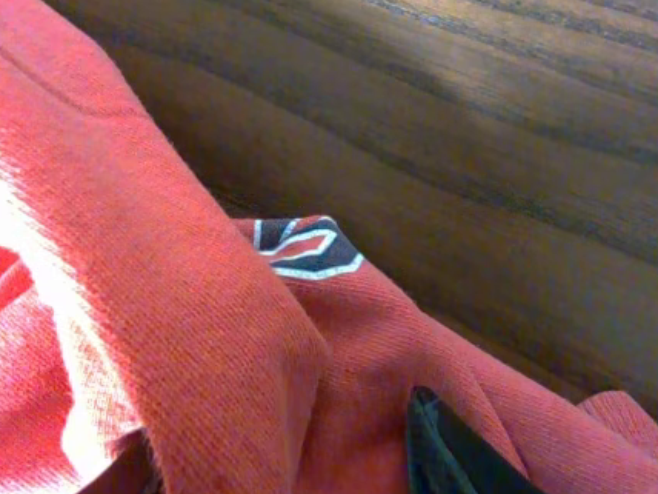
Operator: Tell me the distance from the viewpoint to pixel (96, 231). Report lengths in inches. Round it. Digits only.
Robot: 3
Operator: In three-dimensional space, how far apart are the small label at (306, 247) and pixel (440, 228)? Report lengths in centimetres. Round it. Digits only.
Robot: 3
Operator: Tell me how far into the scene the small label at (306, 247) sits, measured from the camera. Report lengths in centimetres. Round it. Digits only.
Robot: 11
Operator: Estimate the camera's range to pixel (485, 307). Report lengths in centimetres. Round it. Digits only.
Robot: 11
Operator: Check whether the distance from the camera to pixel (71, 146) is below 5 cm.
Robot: No
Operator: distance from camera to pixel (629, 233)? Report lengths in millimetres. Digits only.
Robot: 103
